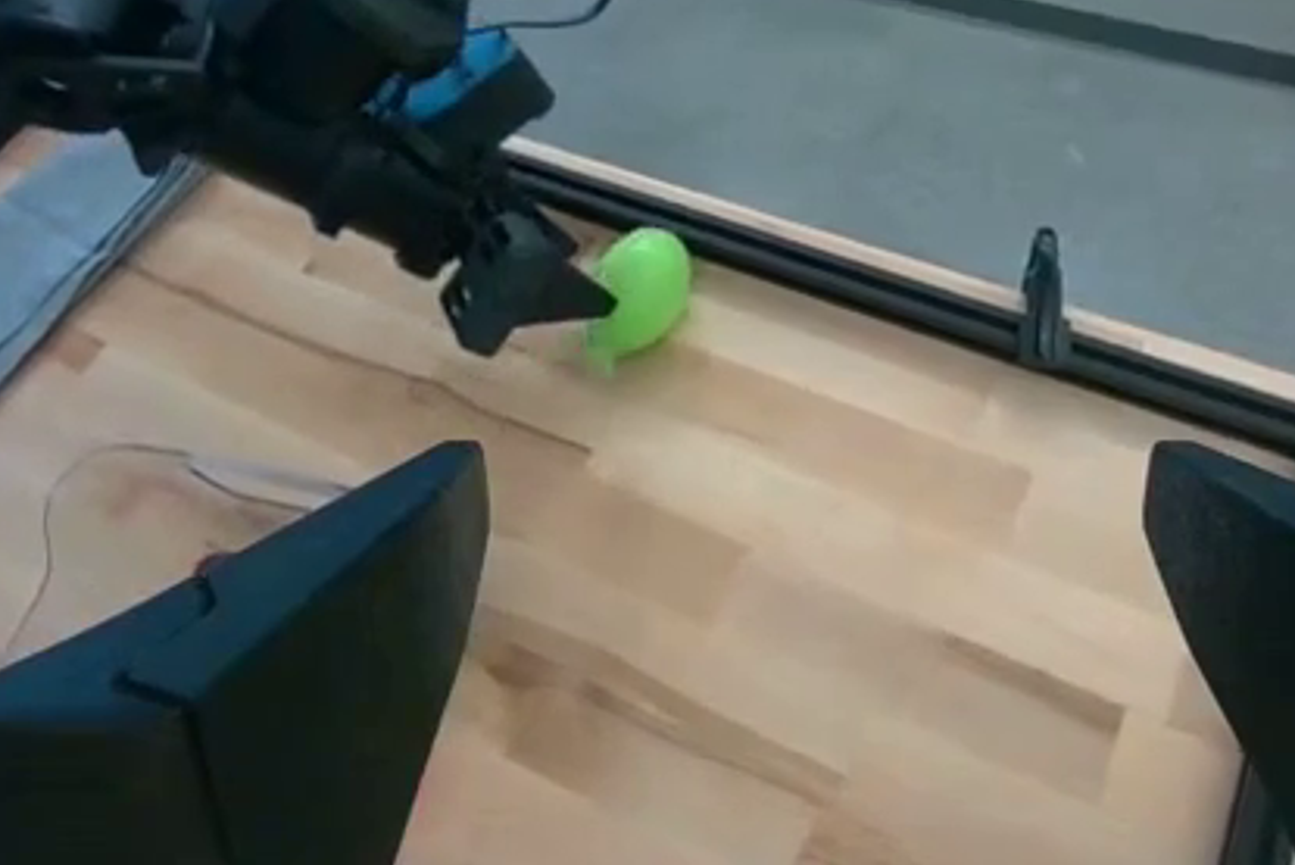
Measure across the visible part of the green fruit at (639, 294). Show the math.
Physical size ~ 6.8 cm
Opposite edges: (633, 354), (646, 226)
Apparent size = sqrt((646 - 633)**2 + (354 - 226)**2) = 129 px
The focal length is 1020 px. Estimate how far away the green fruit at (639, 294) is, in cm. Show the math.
Distance from the camera = focal length * physical size / apparent size = 1020 * 6.8 / 129 = 53.8 cm
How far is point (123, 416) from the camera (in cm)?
57.9
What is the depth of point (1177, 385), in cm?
49.1
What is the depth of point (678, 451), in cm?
52.4
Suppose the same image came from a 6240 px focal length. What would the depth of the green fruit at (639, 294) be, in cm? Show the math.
Distance from the camera = focal length * physical size / apparent size = 6240 * 6.8 / 129 = 328.9 cm
